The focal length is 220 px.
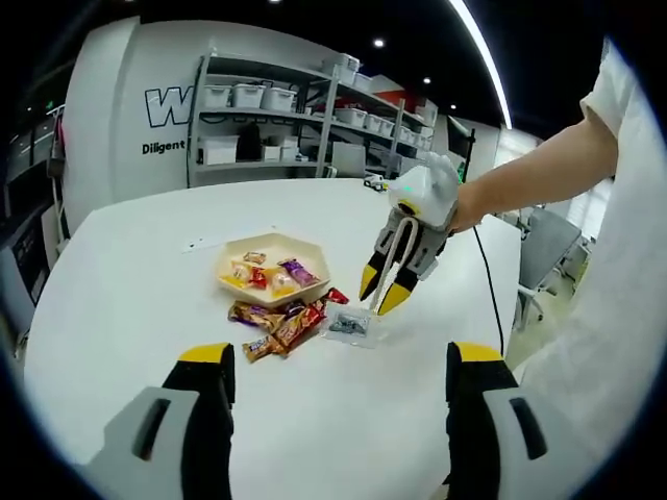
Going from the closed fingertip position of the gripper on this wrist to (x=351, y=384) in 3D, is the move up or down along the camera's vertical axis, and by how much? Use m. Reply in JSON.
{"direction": "down", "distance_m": 0.112}

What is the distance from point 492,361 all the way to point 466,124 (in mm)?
6333

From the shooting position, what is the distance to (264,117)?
2154 millimetres

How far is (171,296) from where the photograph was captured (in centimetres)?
28.5

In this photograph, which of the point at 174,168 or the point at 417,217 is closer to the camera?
the point at 417,217

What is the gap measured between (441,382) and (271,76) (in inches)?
123.83

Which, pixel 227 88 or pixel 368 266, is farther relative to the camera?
pixel 227 88

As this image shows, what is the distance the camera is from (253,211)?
66.8 centimetres

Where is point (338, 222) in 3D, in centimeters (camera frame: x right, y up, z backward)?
(0.1, 8.5, -69.2)

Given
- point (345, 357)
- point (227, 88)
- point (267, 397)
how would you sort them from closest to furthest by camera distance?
point (267, 397), point (345, 357), point (227, 88)

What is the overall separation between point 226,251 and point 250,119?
2626 mm

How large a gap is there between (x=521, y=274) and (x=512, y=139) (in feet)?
17.625

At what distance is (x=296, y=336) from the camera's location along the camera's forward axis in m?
0.269

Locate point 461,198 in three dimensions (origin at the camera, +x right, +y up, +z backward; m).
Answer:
(0.165, 0.068, -0.256)

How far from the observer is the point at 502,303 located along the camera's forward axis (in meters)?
0.420

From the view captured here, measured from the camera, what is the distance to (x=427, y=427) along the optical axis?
0.579ft

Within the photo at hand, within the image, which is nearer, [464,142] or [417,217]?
[417,217]

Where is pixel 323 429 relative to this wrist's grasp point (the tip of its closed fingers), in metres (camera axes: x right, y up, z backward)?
(-0.012, -0.136, -0.047)

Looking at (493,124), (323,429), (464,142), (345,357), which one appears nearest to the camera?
(323,429)

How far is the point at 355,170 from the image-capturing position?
2.885 metres

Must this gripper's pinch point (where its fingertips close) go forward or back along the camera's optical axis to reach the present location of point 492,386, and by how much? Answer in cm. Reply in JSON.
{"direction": "back", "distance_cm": 6.8}

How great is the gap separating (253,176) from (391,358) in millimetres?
2789

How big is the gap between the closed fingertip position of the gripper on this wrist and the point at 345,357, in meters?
0.168

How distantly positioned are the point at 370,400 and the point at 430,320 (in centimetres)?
19.6

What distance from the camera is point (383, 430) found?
175 mm

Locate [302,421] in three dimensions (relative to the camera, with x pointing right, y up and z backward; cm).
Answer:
(-3.7, -18.0, -17.7)

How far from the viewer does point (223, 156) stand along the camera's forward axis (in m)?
1.810
